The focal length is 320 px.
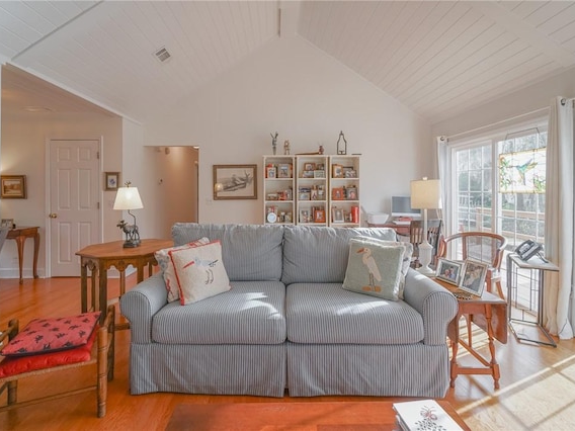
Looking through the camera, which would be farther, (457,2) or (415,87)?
(415,87)

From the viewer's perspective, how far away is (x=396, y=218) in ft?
15.7

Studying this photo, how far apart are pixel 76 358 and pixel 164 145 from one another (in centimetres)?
397

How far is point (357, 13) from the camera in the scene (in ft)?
11.8

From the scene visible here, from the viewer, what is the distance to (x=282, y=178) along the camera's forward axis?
4.78m

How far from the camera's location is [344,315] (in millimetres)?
1840

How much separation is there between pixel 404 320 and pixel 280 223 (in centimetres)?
322

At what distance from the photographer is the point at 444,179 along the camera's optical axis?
4492 mm

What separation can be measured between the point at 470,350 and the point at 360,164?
3.36m

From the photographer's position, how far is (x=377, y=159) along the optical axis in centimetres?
499

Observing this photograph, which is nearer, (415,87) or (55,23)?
(55,23)

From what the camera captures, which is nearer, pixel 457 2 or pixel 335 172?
pixel 457 2

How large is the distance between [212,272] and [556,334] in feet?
9.30

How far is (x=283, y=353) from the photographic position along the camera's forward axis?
185cm

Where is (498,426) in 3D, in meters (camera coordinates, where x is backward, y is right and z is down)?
(-1.62, 1.09, 1.09)

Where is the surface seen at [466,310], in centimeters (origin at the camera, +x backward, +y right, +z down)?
(-193, 110, 58)

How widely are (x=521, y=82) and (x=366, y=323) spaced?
2.98 metres

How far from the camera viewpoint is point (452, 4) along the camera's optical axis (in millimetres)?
2783

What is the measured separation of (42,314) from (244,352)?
2.53m

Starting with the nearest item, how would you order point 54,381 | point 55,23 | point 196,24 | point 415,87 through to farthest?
point 54,381, point 55,23, point 196,24, point 415,87

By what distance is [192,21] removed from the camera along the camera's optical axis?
11.3 ft

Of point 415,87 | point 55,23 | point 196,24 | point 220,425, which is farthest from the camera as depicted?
point 415,87

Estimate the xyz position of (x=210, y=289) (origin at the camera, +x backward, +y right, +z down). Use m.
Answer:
(-2.13, -0.51, 0.49)
